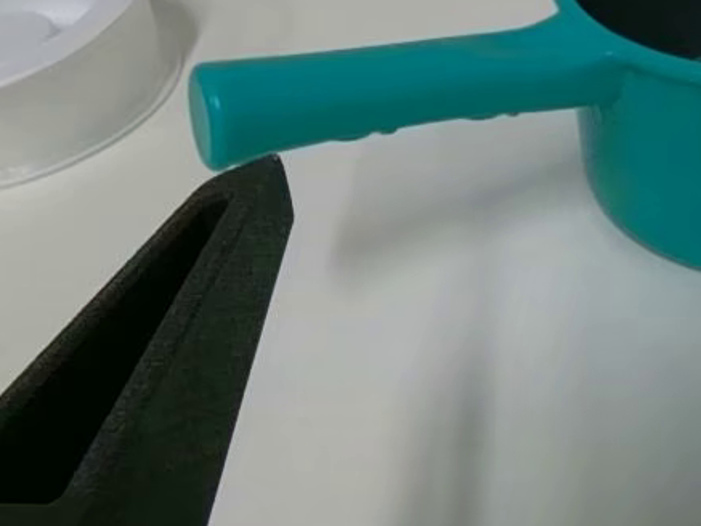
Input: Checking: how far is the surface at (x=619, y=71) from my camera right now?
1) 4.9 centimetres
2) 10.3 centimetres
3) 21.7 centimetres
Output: 3) 21.7 centimetres
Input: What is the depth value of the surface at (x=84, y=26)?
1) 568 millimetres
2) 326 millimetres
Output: 2) 326 millimetres
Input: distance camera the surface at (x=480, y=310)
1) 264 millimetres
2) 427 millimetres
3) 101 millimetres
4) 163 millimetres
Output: 1) 264 millimetres
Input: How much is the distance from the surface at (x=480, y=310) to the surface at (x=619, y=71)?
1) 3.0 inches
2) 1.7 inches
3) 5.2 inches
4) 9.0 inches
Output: 1) 3.0 inches
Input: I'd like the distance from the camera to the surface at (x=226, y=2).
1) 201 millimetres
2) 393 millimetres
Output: 2) 393 millimetres
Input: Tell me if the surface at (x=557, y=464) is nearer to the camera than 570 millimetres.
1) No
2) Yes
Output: 2) Yes
